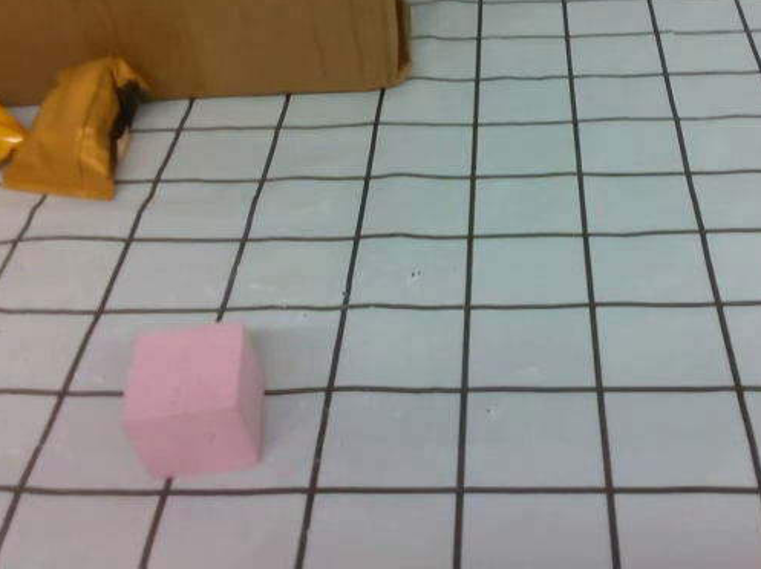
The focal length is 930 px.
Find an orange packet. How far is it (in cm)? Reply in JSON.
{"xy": [80, 124], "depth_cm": 41.8}
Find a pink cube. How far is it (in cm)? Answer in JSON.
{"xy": [195, 396], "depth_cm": 31.2}
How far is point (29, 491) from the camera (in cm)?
32.8
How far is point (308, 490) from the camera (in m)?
0.328
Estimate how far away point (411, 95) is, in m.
0.502
